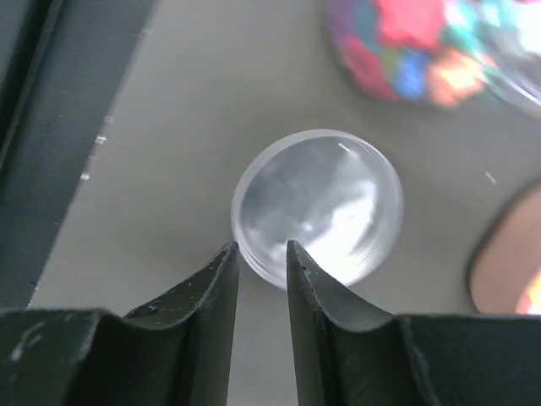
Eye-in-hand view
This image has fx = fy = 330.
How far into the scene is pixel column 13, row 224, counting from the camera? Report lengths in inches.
about 6.6 inches
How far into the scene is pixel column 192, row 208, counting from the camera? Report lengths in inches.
about 6.5 inches
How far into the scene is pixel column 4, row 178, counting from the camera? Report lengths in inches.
about 6.3 inches
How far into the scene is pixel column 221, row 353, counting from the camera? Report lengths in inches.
about 4.0 inches
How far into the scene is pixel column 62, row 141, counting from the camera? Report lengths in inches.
about 6.1 inches
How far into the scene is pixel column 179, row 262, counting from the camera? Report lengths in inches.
about 6.9 inches
